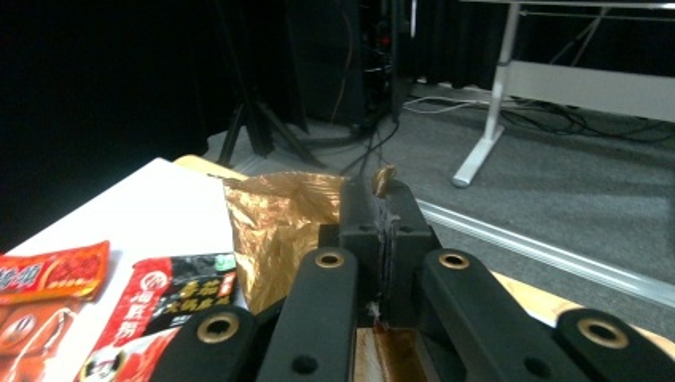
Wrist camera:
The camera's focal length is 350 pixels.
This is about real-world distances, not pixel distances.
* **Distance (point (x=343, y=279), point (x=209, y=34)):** 63 in
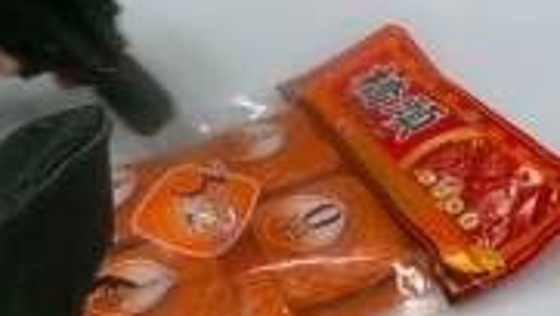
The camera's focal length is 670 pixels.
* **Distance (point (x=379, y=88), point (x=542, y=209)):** 5 in
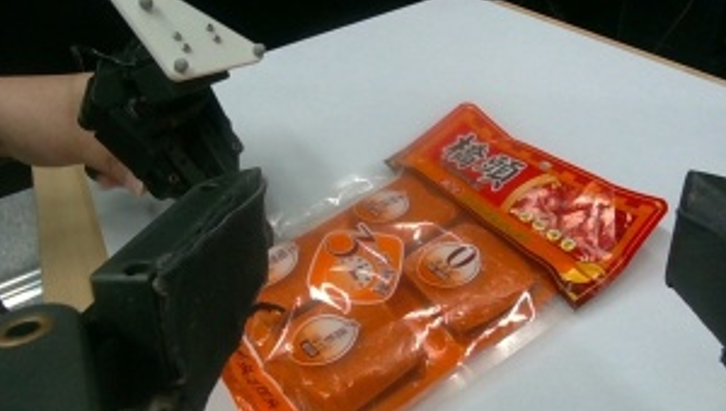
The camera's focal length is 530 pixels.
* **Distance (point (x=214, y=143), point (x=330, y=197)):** 4 in
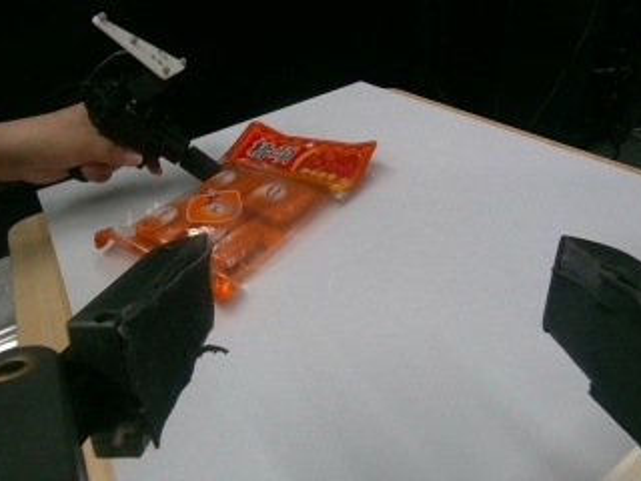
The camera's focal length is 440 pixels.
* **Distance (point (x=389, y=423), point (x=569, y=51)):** 59 in
